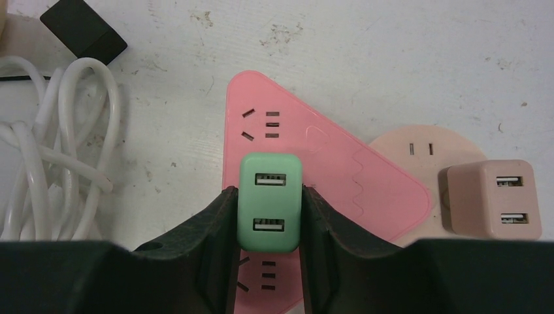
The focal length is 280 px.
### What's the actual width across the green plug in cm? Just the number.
2.6

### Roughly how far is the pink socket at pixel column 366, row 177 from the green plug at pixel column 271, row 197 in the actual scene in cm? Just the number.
6.4

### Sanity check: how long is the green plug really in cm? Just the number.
4.0

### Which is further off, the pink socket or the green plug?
pink socket

